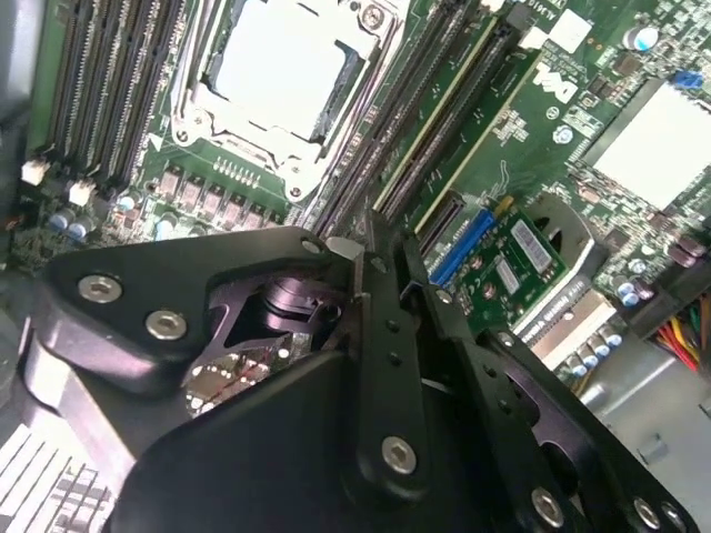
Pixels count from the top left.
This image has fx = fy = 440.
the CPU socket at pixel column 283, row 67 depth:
0.175 m.
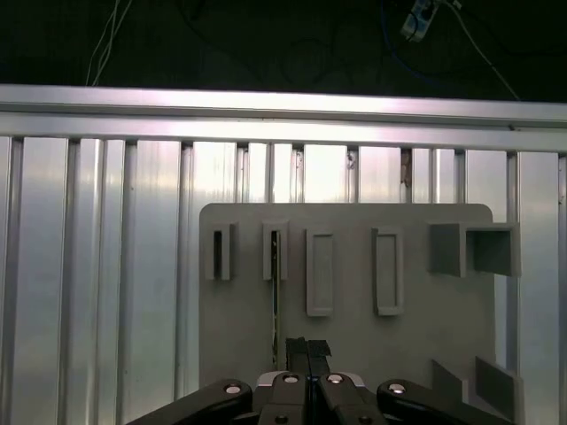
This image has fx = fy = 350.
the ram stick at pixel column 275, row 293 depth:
0.235 m.
